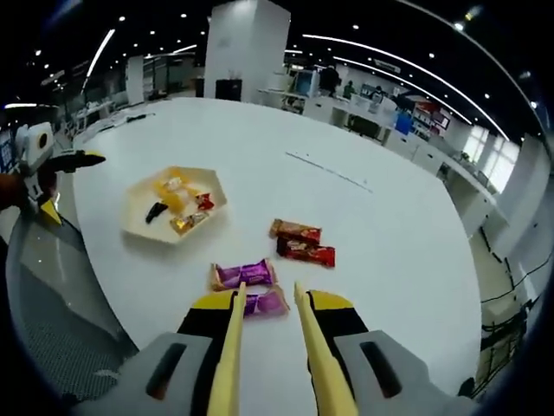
Compared with point (363,166), is point (396,81) closer to the camera?
nope
From where this photo was taken, how far away is point (246,81)? No need to be exact. Spell it out.
two hundred thirty-two centimetres
From the camera's point of view, is point (143,132) or point (234,173) farther away?
point (143,132)
Which of the two, point (283,101) or point (274,339), is further from the camera?
point (283,101)
What distance separates point (274,339) from point (283,101)? No need to be exact. Spell it out.
three hundred sixty-four centimetres
Between point (396,81) and point (363,166), how far is it? No need to be exact. Spell it out.
six hundred seventy-eight centimetres
Please determine how far apart point (143,132) and point (246,81) are. No need to be exact. Spell it out.
two hundred thirty-nine centimetres
